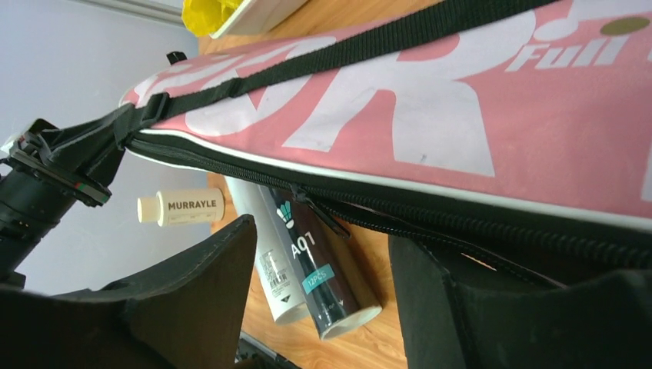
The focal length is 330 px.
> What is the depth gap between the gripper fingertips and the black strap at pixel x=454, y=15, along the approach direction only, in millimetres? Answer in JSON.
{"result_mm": 64}
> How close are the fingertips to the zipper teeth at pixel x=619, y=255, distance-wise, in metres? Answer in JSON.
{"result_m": 0.105}
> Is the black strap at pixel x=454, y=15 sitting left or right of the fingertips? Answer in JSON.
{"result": "right"}
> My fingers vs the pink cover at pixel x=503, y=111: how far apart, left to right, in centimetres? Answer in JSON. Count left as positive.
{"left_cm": -6.4}
